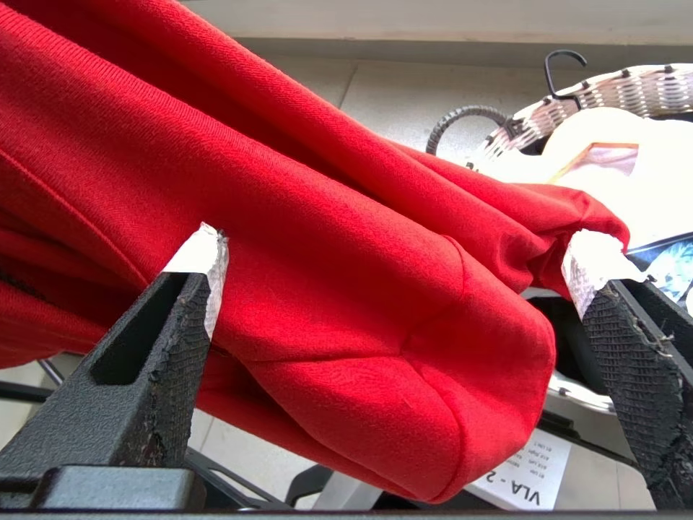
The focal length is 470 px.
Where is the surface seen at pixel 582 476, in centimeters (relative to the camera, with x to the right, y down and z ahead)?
(25.3, 23.2, 49.0)

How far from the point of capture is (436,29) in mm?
935

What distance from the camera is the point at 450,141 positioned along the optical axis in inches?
38.81

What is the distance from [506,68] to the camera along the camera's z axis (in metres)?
0.960

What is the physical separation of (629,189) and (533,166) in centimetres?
10.7

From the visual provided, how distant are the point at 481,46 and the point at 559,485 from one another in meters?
0.802

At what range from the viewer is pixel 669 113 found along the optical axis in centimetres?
51.0

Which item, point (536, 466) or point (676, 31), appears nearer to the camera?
point (536, 466)

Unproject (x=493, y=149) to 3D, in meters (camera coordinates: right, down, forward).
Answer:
(0.181, -0.136, 0.570)

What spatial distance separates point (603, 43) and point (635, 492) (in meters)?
0.705

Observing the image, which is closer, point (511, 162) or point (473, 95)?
point (511, 162)

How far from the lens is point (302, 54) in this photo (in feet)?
4.176

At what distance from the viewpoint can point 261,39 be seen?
4.202 feet

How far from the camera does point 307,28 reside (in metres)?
1.125

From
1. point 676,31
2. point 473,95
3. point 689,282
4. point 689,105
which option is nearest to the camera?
point 689,282

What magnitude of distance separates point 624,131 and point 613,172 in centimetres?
4.4

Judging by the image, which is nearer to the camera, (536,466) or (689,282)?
(689,282)

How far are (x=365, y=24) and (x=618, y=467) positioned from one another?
0.941 metres

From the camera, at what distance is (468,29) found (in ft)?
2.929

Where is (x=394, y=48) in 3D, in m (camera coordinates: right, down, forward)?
(0.110, -0.485, 1.063)

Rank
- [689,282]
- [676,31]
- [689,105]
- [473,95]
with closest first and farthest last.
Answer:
[689,282], [689,105], [676,31], [473,95]

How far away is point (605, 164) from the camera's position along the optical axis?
495mm

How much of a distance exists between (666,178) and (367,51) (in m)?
0.841
